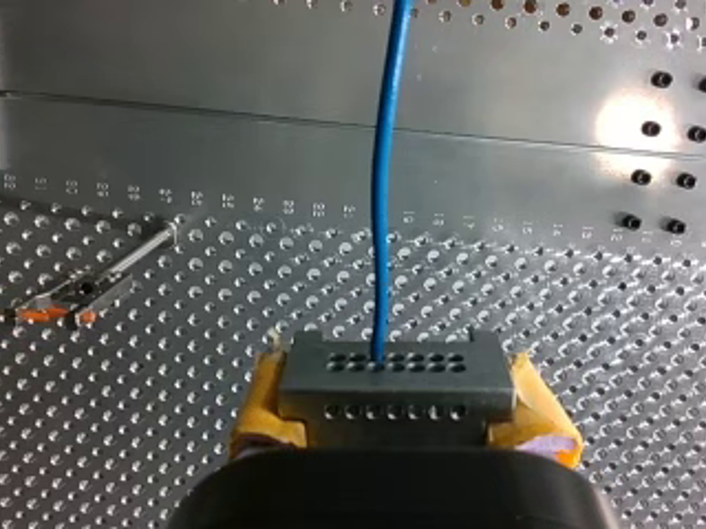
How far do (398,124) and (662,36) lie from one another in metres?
0.169

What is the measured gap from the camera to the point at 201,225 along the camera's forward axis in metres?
0.447

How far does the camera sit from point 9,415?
0.491 meters

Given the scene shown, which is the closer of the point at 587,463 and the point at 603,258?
the point at 603,258

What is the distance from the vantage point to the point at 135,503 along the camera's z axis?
0.509 meters

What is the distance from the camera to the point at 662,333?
0.455 metres

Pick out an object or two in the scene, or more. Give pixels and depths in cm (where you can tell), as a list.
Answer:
- blue cable (387, 166)
- clip (58, 309): 29.8 cm
- connector (391, 375)

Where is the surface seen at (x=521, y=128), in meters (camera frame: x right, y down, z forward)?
(0.107, -0.086, 0.421)

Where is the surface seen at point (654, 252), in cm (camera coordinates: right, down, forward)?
(20.3, -0.8, 44.0)

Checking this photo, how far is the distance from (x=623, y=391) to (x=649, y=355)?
0.103 ft

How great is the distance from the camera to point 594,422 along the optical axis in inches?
18.75

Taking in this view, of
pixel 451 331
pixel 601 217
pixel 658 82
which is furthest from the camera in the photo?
pixel 451 331

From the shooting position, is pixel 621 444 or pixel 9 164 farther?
pixel 621 444

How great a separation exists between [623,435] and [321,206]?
277 millimetres

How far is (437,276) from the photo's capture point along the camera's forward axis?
451mm

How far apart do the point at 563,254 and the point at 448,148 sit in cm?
10.6

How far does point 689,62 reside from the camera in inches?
15.95

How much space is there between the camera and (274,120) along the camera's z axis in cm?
42.9
